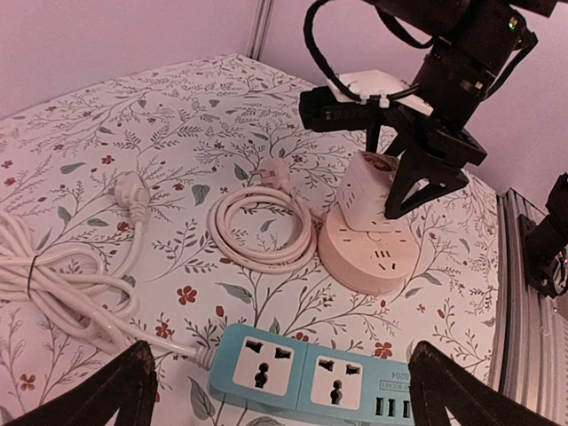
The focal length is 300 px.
1. Looking at this photo, is point (351, 307) farther from the camera than point (230, 132)? Yes or no?
no
2. Using depth, how far is point (302, 169) from point (493, 267)?
approx. 29.8 centimetres
3. Check whether the distance from the camera to point (493, 267) exceeds 81 centimetres. Yes or no?
no
4. I want to know how far point (88, 295) is from the camera.
approx. 19.5 centimetres
5. Less than 89 centimetres between the lens and point (323, 161)? Yes or no?
yes
6. For this image, determine the depth of point (98, 333).
approx. 17.8 centimetres
